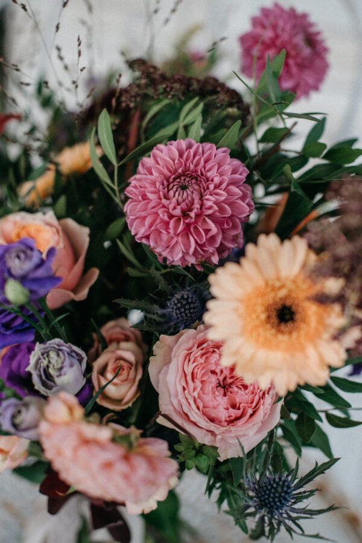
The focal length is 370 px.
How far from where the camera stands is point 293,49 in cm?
44

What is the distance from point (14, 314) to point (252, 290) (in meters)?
0.18

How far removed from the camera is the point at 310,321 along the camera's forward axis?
0.22 meters

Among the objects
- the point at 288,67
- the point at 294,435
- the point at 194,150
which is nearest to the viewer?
the point at 194,150

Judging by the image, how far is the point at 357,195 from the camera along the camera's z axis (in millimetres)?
211

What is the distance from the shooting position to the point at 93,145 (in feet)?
1.06

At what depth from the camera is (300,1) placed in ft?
2.25

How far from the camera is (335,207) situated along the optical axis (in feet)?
1.13

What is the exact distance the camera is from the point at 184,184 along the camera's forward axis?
10.5 inches

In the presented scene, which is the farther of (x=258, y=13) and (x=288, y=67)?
(x=258, y=13)

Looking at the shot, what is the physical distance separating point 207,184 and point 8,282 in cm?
15

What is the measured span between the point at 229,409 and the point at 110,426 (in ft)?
0.29

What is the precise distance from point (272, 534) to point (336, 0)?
2.54 feet

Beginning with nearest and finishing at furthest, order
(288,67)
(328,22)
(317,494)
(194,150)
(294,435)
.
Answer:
(194,150)
(294,435)
(288,67)
(317,494)
(328,22)

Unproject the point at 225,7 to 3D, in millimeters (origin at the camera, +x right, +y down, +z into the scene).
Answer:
(86, -513, 716)

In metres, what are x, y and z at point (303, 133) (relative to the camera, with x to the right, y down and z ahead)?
(0.26, -0.29, 0.77)

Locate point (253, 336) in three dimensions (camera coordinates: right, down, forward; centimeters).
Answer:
(4, 4, 21)

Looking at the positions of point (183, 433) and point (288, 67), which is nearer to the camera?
point (183, 433)

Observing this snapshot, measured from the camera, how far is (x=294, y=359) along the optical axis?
21 centimetres

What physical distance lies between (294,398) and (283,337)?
0.14 metres

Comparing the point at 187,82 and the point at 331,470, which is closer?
the point at 187,82

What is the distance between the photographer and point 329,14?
67 centimetres

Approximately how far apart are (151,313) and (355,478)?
0.65 metres
